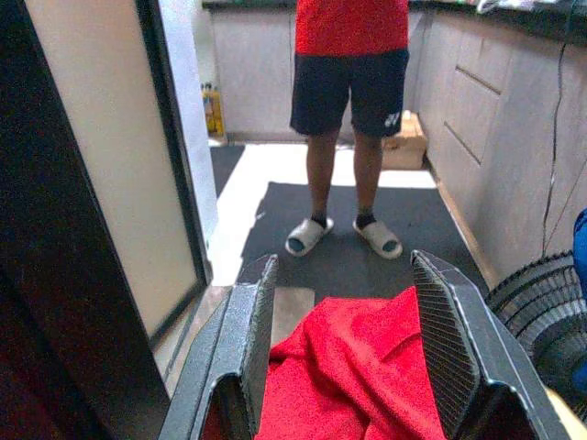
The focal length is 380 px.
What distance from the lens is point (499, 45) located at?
1139 mm

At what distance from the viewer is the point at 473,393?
0.222ft

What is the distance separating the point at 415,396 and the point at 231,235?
1.158 meters

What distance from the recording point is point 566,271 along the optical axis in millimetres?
468

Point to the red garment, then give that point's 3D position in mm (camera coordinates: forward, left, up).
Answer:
(358, 366), at (288, -47, -112)

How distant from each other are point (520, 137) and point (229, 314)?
115.9 centimetres

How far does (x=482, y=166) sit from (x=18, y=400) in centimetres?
130.7

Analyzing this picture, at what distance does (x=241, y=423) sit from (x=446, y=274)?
5.6 centimetres

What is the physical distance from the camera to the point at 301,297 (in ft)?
3.717

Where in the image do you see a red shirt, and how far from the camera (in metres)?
[352,24], 0.990 metres

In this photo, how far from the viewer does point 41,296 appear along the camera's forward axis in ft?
0.813

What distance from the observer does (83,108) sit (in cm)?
68.6

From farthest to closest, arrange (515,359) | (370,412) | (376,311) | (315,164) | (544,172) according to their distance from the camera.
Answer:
1. (315,164)
2. (544,172)
3. (376,311)
4. (370,412)
5. (515,359)

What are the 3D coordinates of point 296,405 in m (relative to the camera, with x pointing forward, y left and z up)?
(0.306, 0.000, -0.152)

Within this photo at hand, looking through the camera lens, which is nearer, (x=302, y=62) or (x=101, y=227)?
(x=101, y=227)

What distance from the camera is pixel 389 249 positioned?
129.7cm

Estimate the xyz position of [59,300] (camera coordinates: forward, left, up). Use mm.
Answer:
(265, 169, -57)

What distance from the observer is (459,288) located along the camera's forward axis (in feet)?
0.270

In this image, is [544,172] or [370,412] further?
[544,172]
